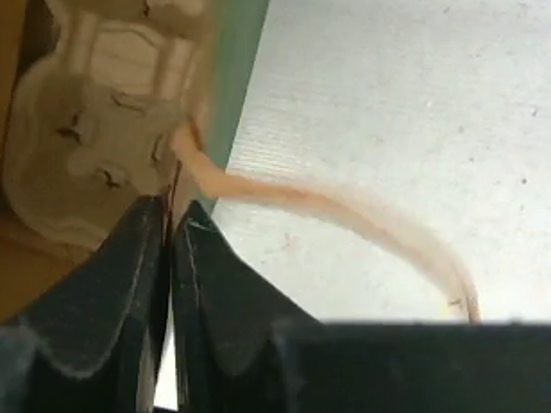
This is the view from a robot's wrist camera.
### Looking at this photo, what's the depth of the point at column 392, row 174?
40.1 centimeters

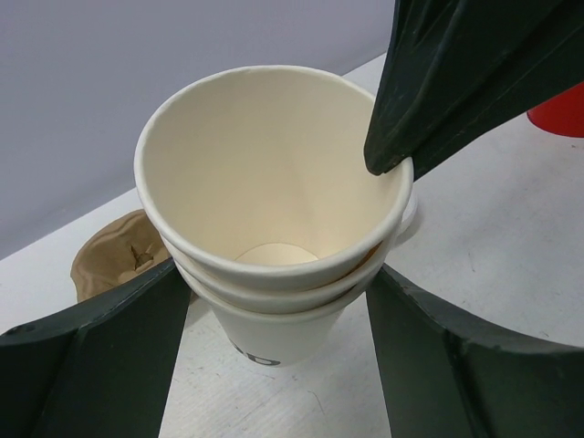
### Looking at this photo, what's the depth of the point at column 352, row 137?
13.7 centimeters

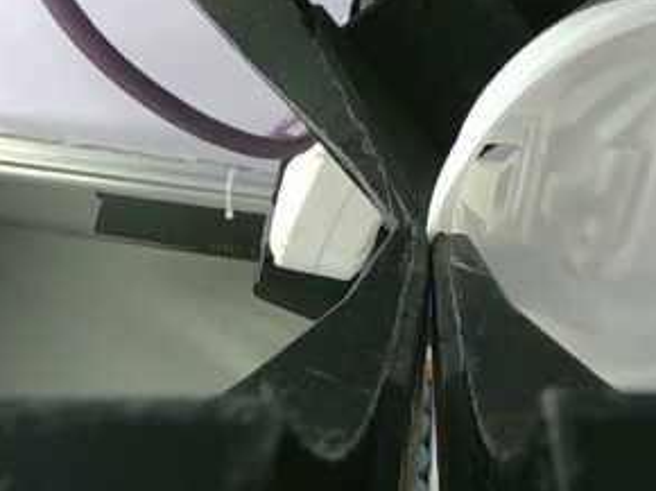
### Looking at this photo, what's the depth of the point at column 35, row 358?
298.5 centimeters

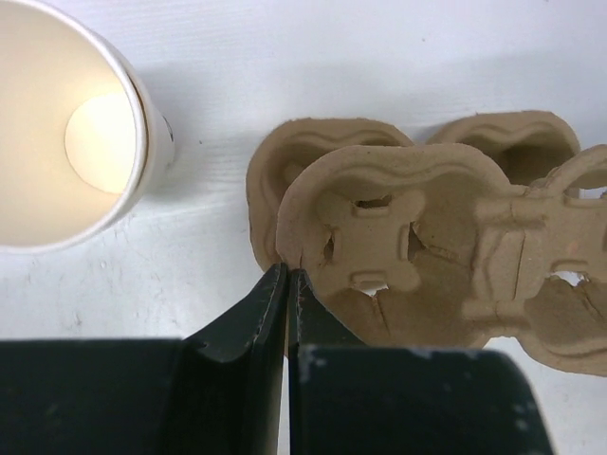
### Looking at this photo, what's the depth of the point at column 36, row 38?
13.7 centimeters

